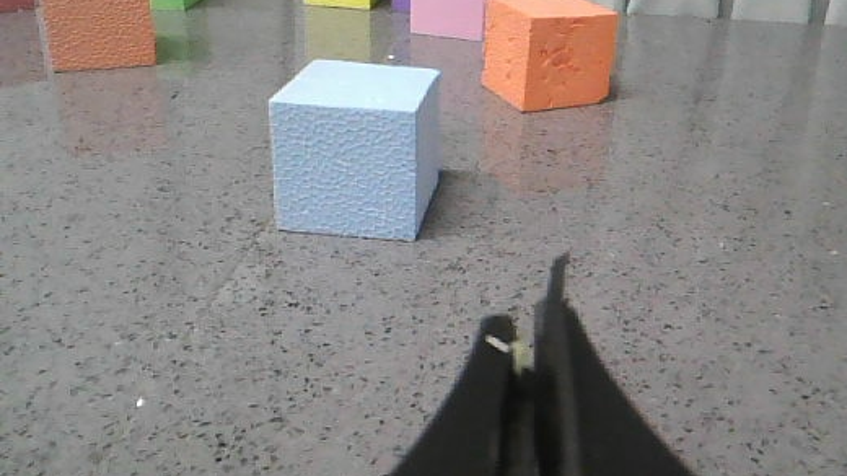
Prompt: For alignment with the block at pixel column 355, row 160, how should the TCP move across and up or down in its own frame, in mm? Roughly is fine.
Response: 70 mm left, 47 mm down.

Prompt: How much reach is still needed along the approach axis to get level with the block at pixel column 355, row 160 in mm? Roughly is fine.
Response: 209 mm.

